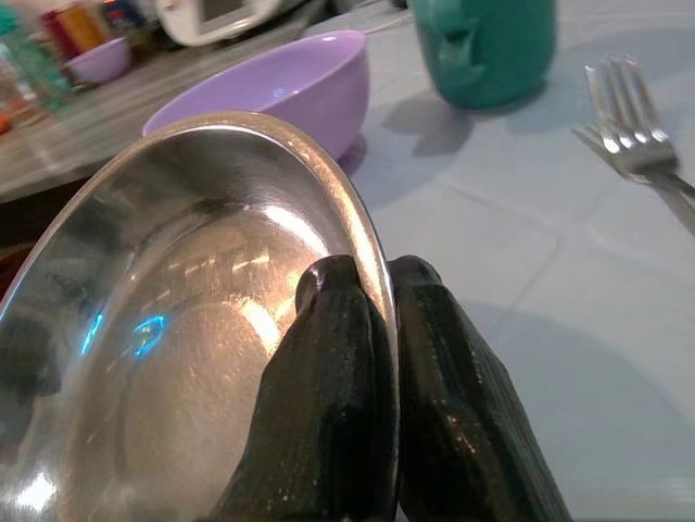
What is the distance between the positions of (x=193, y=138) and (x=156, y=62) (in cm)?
103.8

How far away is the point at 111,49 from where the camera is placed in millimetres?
956

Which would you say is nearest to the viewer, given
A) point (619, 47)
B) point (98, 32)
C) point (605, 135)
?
point (605, 135)

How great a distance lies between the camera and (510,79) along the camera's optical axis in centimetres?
22.9

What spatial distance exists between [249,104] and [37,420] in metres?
0.230

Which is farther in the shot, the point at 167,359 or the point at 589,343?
the point at 167,359

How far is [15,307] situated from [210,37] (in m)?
0.788

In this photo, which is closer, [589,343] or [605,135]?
[589,343]

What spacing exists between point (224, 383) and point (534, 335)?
0.314ft

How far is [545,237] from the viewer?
0.162m

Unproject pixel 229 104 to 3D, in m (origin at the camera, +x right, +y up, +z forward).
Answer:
(-0.085, 0.105, 0.309)

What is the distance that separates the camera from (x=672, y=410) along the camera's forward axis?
0.358 feet

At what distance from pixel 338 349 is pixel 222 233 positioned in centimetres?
10.8

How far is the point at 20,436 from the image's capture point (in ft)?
0.499

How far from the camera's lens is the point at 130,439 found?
0.147 meters

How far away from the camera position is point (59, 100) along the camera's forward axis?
0.925 meters

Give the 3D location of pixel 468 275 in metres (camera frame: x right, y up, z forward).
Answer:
(0.043, -0.008, 0.161)

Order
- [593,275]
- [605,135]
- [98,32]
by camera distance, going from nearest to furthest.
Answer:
[593,275] < [605,135] < [98,32]

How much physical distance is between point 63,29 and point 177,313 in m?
1.142

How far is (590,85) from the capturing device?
23.8cm

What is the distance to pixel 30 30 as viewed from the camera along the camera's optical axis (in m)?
0.918

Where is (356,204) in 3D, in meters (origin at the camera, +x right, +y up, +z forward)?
(0.001, 0.010, 0.089)

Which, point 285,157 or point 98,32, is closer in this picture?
point 285,157
